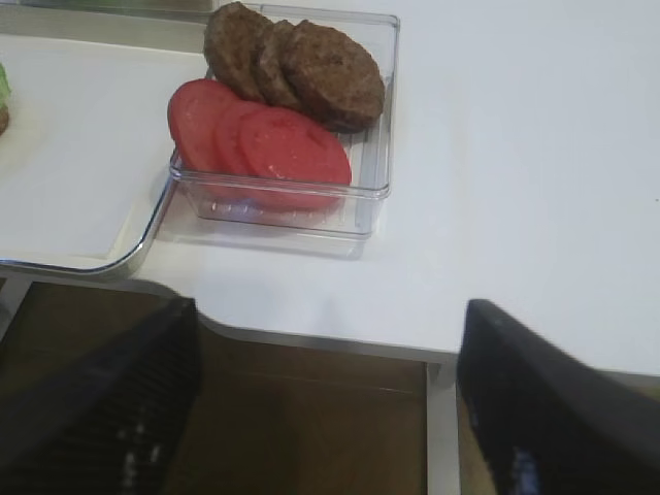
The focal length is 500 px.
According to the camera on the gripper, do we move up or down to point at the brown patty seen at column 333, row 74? up
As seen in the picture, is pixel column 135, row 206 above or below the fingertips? above
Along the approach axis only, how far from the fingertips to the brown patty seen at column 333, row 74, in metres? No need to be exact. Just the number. 0.29
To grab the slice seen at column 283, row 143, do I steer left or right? left
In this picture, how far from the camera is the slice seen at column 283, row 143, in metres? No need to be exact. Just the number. 0.34
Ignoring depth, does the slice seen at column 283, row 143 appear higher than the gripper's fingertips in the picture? yes
